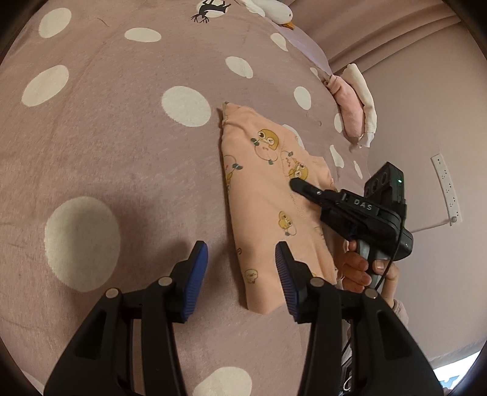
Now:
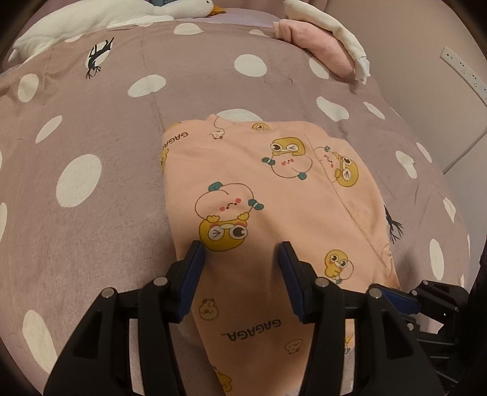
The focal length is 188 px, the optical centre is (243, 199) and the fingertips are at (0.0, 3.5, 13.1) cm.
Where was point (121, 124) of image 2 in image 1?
[224, 87]
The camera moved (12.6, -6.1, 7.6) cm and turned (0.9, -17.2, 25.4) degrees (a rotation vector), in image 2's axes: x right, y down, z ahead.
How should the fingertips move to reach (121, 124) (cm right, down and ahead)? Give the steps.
Same point in image 1: (224, 87)
Lens distortion: too large to triangulate
Depth ~ 18.3 cm
Right of the camera ~ -15.0 cm
Down from the camera ~ -9.3 cm
From the fingertips = (right, down, depth) - fingertips = (-15.0, -9.3, 18.3) - (0.0, 3.5, 13.1) = (-15.0, -12.8, 5.2) cm
Would the fingertips close on that exact spot? no
